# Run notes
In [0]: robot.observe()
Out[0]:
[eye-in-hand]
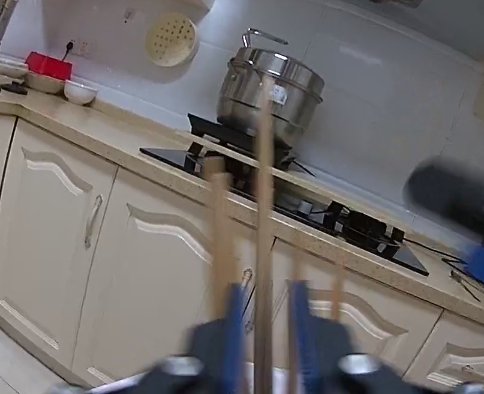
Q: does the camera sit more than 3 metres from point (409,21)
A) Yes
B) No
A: B) No
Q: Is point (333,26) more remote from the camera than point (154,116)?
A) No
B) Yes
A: A) No
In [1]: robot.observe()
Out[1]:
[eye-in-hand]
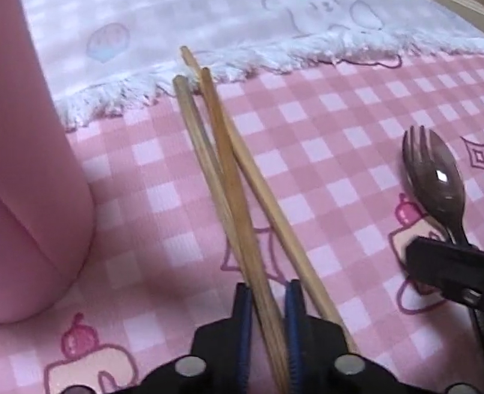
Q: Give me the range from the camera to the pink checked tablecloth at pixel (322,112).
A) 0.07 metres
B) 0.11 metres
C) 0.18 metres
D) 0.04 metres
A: C) 0.18 metres
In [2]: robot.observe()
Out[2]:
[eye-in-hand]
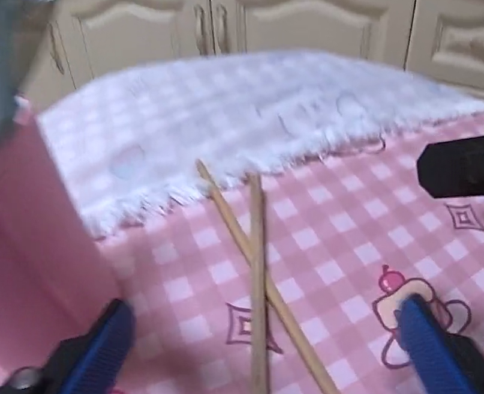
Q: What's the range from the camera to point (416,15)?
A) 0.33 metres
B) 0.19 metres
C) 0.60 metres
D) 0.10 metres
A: C) 0.60 metres
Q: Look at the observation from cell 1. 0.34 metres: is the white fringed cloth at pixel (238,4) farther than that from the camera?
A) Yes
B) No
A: B) No
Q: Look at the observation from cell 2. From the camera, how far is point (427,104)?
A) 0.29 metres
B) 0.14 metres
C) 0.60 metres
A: A) 0.29 metres
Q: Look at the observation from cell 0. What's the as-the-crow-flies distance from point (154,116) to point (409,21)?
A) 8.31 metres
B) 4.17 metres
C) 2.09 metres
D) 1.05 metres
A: D) 1.05 metres
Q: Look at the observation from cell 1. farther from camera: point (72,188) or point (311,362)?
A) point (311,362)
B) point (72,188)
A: B) point (72,188)
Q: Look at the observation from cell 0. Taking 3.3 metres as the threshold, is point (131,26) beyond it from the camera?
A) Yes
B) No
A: B) No
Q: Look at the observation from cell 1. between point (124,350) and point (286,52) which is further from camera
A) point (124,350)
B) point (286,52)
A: B) point (286,52)
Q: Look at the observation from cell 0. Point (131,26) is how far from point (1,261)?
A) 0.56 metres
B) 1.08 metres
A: B) 1.08 metres
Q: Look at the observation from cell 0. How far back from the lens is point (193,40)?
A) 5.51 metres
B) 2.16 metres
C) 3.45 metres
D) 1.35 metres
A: D) 1.35 metres
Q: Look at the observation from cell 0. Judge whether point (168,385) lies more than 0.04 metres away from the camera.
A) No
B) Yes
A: B) Yes
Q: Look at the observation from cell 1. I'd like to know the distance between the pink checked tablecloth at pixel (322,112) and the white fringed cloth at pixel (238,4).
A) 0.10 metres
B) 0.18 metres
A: A) 0.10 metres
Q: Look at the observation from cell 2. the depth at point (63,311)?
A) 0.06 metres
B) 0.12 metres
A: B) 0.12 metres
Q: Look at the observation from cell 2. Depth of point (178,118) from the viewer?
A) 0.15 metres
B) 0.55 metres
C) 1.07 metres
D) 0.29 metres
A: D) 0.29 metres
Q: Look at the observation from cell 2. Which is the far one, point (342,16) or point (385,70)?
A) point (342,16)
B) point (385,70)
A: A) point (342,16)
